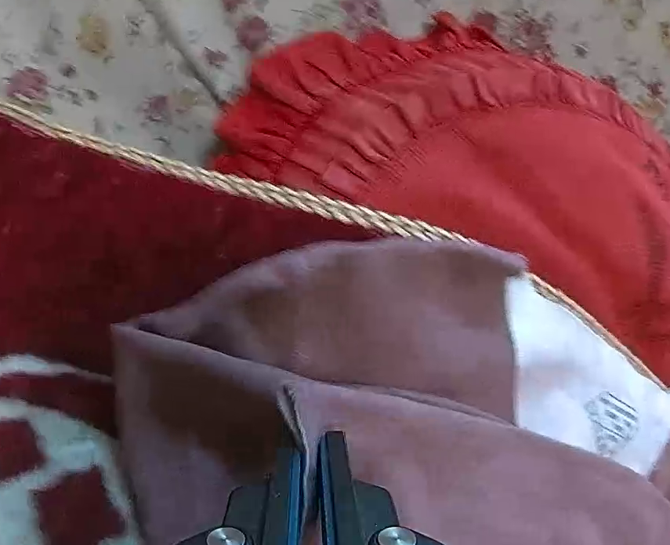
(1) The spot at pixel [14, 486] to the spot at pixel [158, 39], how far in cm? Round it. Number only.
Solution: 23
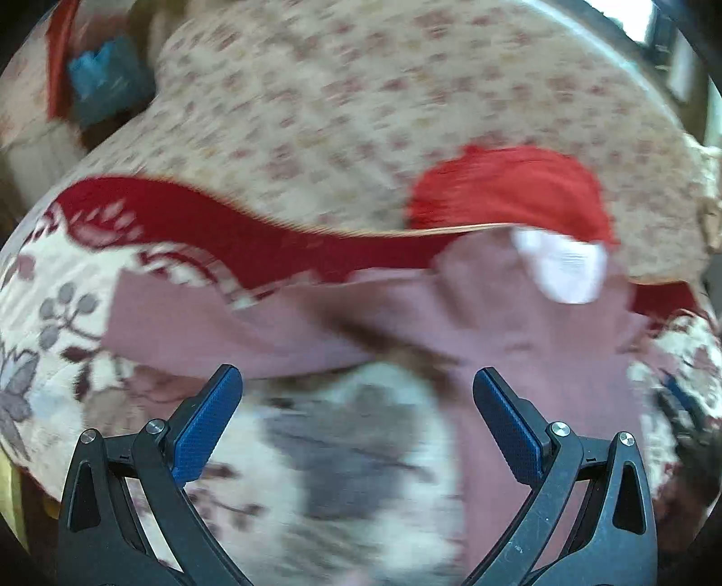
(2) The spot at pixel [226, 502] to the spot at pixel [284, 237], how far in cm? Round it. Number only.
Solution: 29
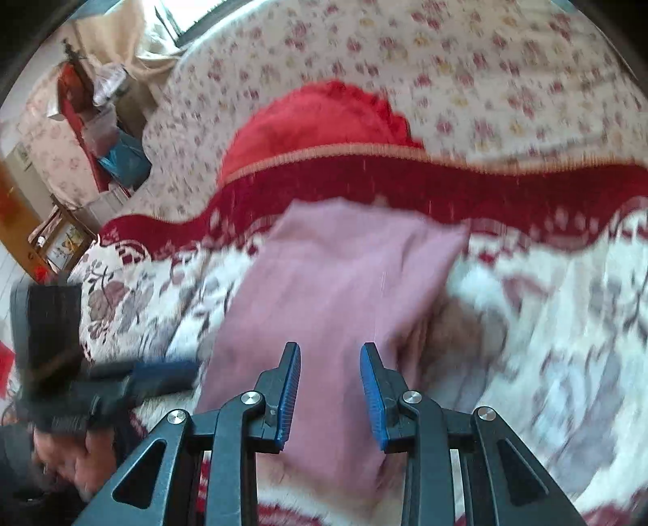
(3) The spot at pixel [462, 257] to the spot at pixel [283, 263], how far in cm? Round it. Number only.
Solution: 20
